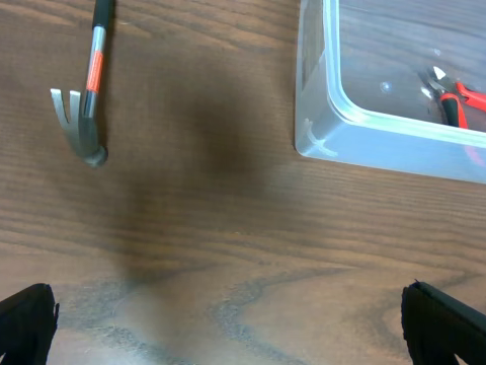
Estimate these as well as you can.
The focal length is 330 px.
To be in line with the pliers at <451, 90>, the fingertips should slide 20 cm right.
The distance from the fingertips to the container at <372, 123> is 13 cm.
Projected onto the approach axis, the distance from the fingertips to the pliers at <451, 90> comes to 25 cm.
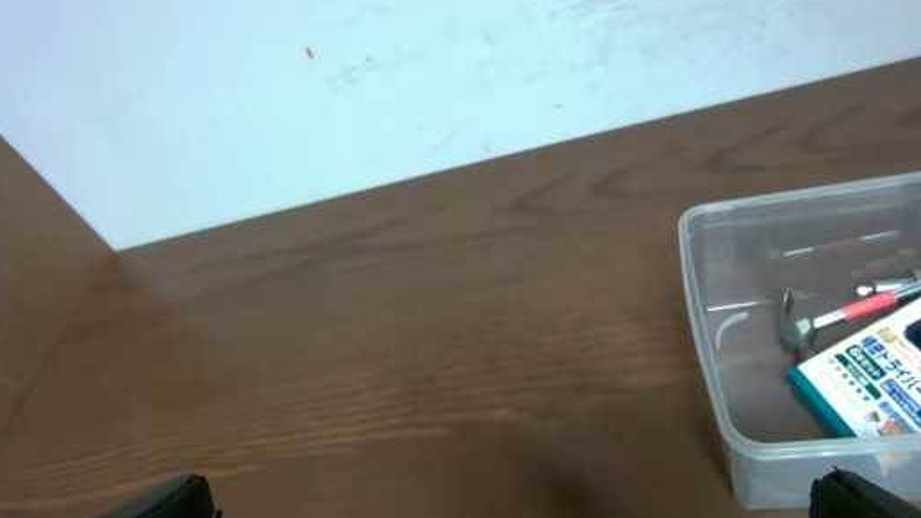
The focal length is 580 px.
To be in line with the box at <821, 240>, the fingertips should slide 21 cm right.
Projected onto the approach axis, the distance from the fingertips to the box at <821, 240> comes to 31 cm.
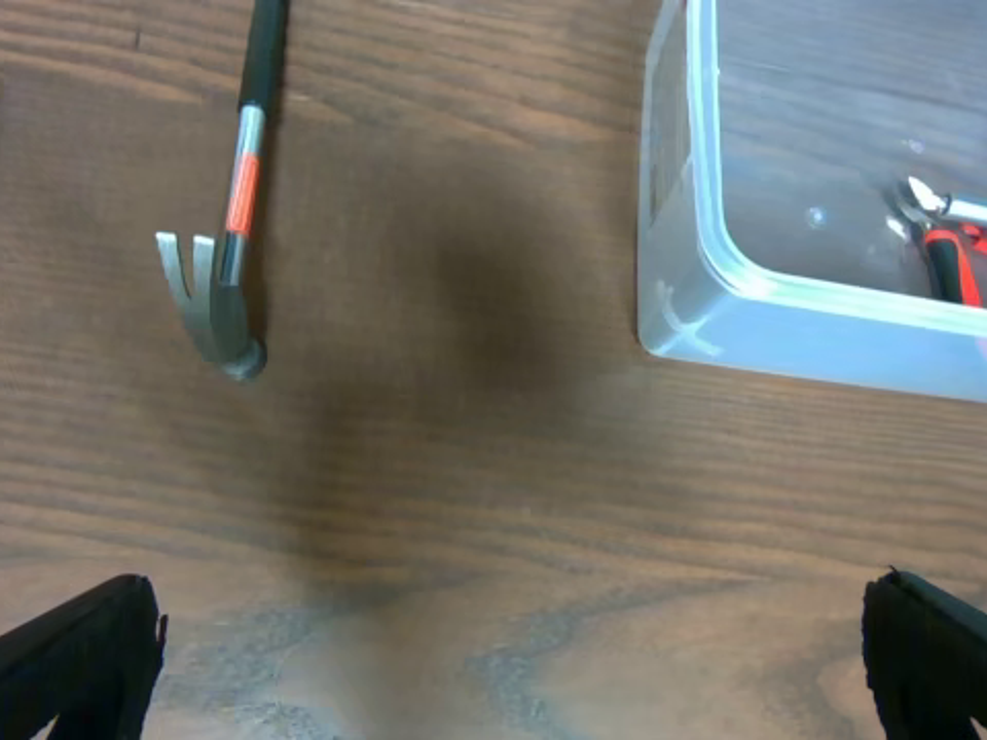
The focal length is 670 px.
To be in line with the container at <821, 99>, the fingertips should slide 14 cm right.
Projected onto the approach axis, the distance from the fingertips to the container at <821, 99> comes to 29 cm.
